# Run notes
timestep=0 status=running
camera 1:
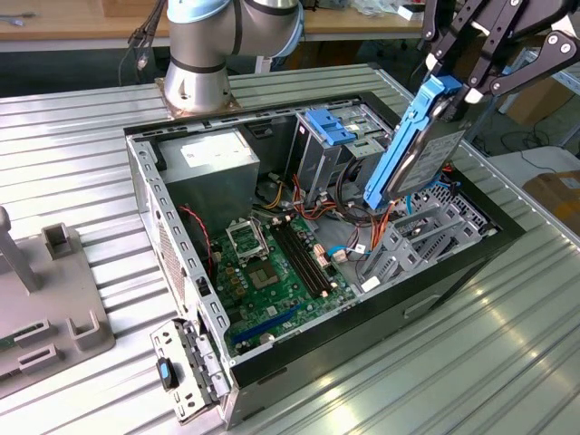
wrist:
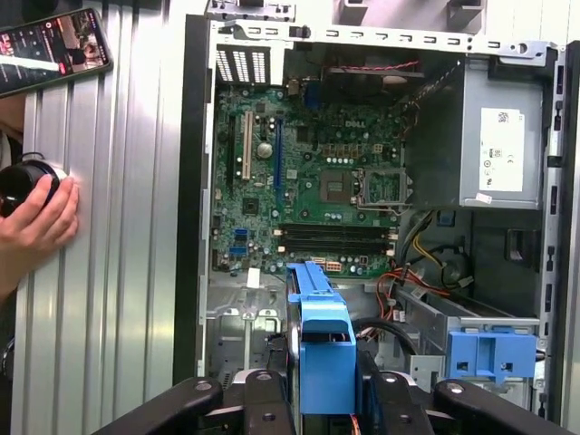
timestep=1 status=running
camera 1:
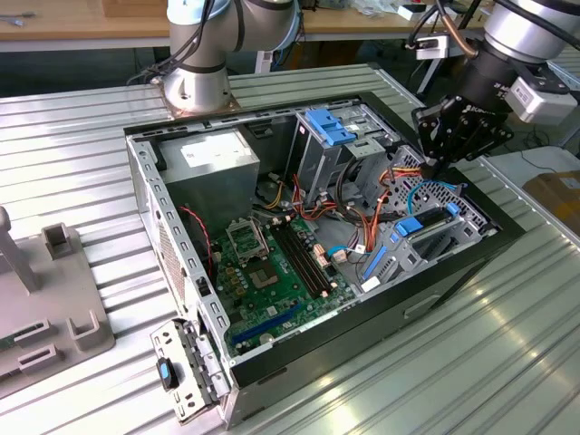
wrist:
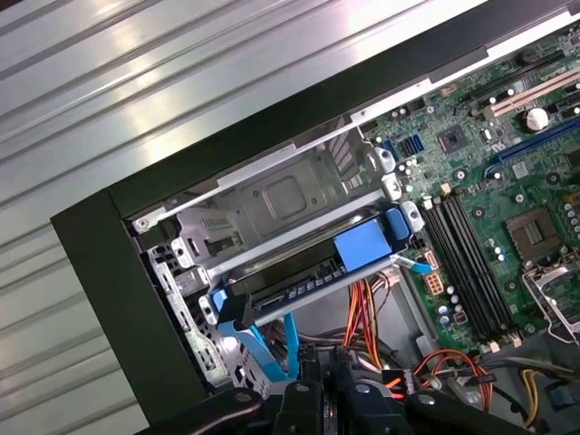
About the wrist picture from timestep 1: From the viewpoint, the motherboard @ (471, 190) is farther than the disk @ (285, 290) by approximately 129 mm.
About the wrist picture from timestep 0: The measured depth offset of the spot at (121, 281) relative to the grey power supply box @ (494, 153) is 143 mm.
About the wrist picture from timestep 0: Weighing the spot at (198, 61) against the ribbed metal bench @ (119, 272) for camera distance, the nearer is the spot at (198, 61).
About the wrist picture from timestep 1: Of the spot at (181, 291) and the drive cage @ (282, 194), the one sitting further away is the drive cage @ (282, 194).
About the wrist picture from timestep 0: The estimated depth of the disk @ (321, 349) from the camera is 133 mm.
